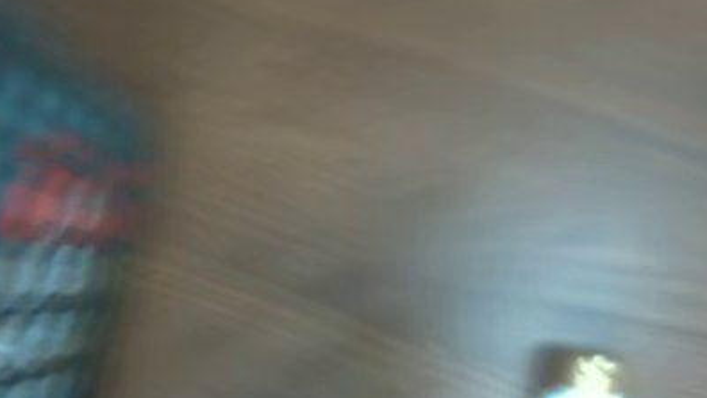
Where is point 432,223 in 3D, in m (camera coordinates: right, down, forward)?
(0.061, 0.019, 0.439)

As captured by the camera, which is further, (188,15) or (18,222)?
(188,15)

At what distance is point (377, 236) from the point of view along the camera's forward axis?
0.443 m

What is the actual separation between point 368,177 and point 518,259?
0.131 meters

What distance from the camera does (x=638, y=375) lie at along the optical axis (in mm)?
398

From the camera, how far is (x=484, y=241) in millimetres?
432

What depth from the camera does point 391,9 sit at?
476 millimetres

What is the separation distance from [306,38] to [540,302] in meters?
0.277

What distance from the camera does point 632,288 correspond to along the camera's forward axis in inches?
16.15

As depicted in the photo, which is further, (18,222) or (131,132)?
(131,132)

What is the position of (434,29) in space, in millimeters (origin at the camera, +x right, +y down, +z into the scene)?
(66, -134, 469)

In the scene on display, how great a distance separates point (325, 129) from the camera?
46.4 cm

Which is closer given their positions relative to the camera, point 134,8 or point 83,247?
point 83,247

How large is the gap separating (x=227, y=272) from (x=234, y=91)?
142mm

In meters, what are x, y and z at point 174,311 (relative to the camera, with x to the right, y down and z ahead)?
(-0.134, 0.086, 0.452)

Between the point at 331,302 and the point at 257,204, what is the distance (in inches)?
3.73

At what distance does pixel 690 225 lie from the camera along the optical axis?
41.3 centimetres

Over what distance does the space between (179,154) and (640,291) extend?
14.53 inches

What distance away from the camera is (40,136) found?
407 millimetres

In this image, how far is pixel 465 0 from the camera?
470 mm

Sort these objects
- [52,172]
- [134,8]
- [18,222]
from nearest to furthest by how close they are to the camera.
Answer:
[18,222]
[52,172]
[134,8]

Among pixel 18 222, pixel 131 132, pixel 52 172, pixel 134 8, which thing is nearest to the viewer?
pixel 18 222

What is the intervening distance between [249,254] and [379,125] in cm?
14.1
